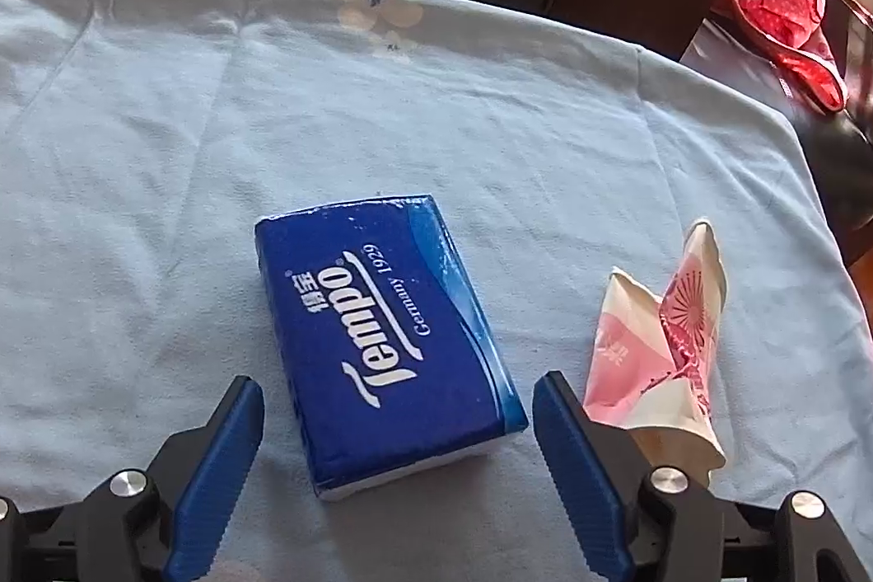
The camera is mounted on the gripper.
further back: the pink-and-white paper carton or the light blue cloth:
The light blue cloth.
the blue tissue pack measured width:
5 cm.
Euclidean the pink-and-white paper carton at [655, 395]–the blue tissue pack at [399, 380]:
6 cm.
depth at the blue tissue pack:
11 cm.
